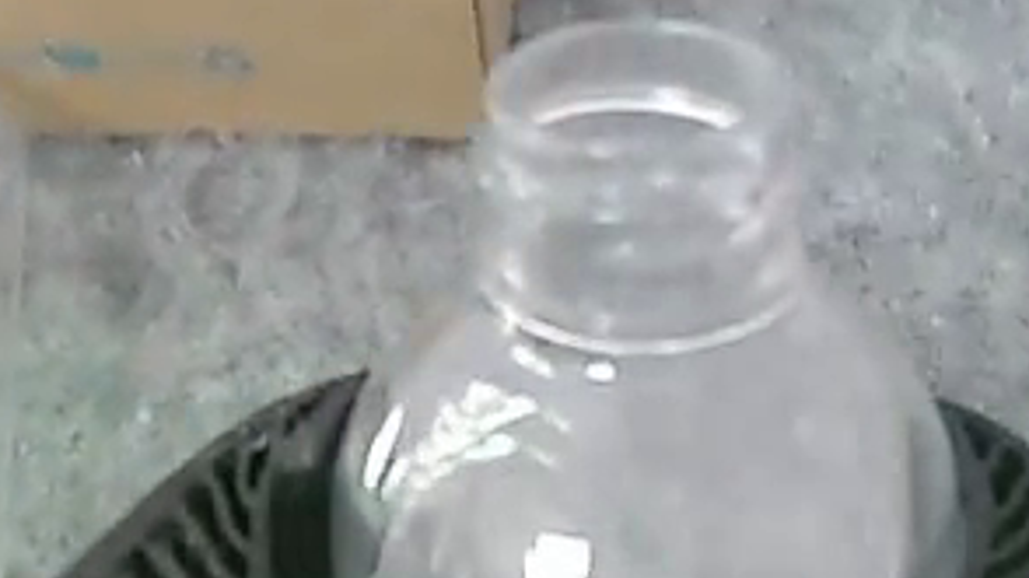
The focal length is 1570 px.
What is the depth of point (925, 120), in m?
0.25
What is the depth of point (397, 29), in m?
0.23
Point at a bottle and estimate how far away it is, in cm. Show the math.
Pixel: (652, 492)
Opposite edges: (334, 520), (953, 520)
Span in the image = 953 - 334 = 619 px
Actual span ≈ 4.5 cm
Depth = focal length × actual span / span in the image = 1570 × 4.5 / 619 = 11.4 cm
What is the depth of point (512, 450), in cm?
11.2
